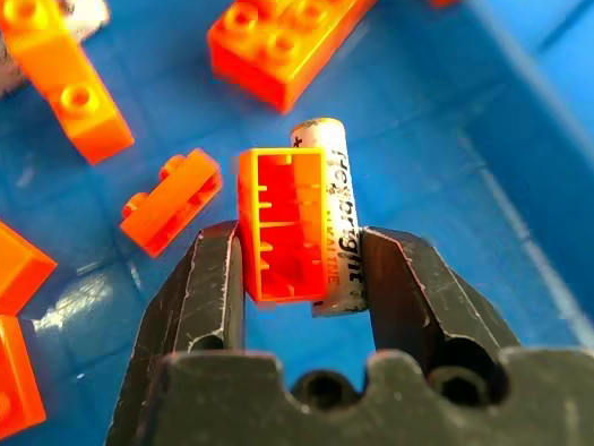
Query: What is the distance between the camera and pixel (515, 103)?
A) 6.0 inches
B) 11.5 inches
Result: A) 6.0 inches
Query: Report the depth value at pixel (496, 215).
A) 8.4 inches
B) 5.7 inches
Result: B) 5.7 inches
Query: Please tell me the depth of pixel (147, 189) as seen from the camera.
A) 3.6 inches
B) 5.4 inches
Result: B) 5.4 inches
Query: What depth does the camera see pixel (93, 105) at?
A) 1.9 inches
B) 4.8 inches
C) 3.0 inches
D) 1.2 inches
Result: B) 4.8 inches
